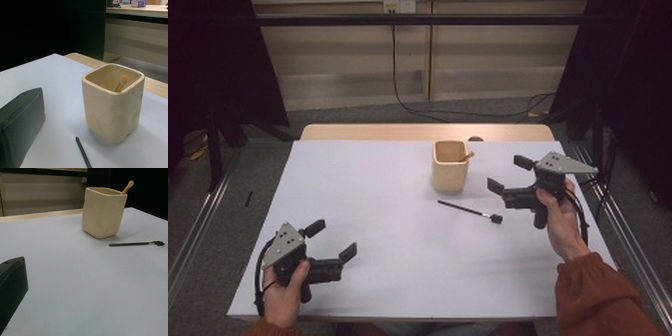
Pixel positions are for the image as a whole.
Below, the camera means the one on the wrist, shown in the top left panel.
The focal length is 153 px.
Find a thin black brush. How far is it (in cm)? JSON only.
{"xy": [82, 153], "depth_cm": 24.7}
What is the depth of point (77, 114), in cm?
32.9
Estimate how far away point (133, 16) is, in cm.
108.0
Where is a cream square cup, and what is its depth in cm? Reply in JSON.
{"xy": [113, 101], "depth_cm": 20.8}
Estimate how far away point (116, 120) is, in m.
0.23
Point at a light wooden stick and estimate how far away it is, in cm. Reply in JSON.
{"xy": [122, 82], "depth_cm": 18.9}
